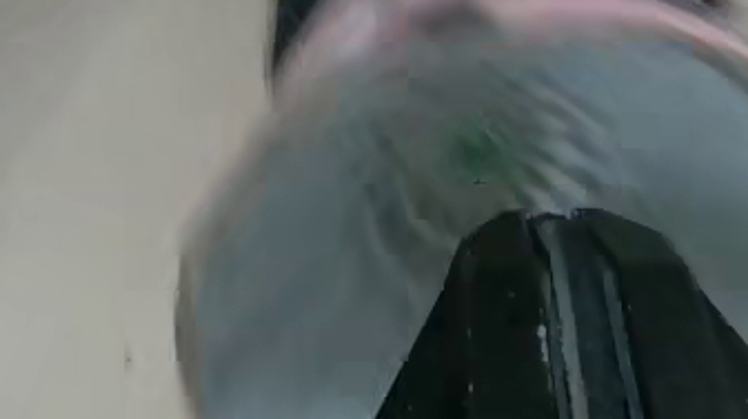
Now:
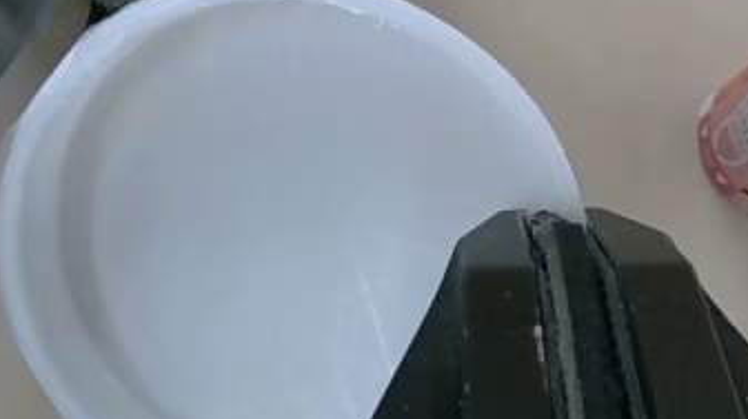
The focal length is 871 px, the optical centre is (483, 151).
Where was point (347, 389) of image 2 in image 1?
out of view
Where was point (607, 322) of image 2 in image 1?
on the gripper
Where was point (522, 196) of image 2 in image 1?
moved
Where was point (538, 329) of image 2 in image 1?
on the gripper
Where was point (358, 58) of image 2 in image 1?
moved
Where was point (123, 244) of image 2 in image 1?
moved
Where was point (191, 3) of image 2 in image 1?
moved
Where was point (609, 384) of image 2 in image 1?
on the gripper
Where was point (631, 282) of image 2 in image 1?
on the gripper
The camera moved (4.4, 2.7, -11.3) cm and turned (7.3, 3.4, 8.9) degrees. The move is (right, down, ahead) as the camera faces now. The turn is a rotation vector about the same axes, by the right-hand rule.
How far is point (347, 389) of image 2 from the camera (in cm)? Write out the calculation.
In image 1: out of view, so can't triangulate
Estimated depth ≈ 11.0 cm
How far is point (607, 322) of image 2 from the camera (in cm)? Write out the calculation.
In image 1: it moves with the camera, so can't triangulate
Estimated depth ≈ 7.0 cm
